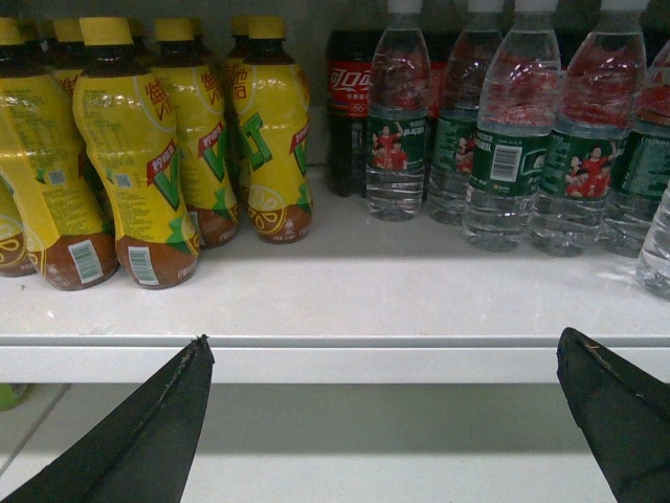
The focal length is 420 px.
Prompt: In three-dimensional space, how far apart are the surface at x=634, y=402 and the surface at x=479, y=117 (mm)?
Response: 343 millimeters.

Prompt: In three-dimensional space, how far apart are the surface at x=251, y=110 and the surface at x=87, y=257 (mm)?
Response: 184 millimeters.

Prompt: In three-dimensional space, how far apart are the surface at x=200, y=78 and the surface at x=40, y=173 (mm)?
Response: 143 millimeters.

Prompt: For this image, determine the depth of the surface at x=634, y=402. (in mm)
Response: 77 millimeters.

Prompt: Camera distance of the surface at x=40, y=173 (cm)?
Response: 30.6 centimeters.

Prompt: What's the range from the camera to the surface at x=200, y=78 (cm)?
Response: 35.1 centimeters.

